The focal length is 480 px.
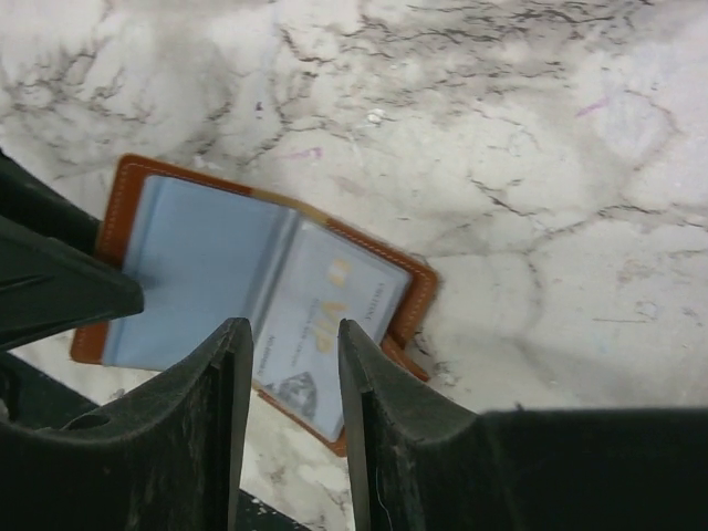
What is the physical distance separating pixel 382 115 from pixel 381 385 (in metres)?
0.149

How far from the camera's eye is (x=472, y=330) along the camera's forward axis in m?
0.210

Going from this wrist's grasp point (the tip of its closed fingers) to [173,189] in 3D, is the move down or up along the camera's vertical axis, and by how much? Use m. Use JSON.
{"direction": "up", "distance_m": 0.051}

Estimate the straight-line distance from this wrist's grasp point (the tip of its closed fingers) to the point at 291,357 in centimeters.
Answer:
9.5

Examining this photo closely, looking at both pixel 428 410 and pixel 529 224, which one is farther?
pixel 529 224

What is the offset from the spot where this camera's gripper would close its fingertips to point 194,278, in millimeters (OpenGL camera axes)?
(-54, 14, -66)

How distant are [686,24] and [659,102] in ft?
0.082

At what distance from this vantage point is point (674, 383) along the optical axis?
18.5 centimetres

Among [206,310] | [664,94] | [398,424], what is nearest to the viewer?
[398,424]

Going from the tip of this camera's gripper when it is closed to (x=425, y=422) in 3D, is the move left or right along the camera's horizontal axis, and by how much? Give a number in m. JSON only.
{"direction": "right", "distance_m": 0.029}

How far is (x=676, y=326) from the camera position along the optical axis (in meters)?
0.182

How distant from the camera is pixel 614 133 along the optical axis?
18.1 cm

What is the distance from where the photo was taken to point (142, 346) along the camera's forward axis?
0.217m

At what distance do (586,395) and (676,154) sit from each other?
9.4 centimetres

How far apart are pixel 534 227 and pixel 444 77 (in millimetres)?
71

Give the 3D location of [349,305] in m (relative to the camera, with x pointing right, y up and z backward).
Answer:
(-0.003, -0.018, -0.220)

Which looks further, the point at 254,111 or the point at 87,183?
the point at 87,183

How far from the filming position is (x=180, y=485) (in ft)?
0.222

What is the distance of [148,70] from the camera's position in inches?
10.11

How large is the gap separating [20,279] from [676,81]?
244mm

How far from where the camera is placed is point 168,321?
21.7cm

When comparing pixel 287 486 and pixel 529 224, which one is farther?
pixel 287 486

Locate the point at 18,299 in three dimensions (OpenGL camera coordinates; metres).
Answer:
(-0.128, -0.013, -0.171)

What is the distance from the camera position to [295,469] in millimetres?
254

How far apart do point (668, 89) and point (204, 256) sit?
0.617 feet

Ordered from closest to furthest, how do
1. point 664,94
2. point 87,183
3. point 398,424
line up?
point 398,424
point 664,94
point 87,183

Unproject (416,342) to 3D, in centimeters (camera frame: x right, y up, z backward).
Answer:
(2.8, -3.5, -22.0)
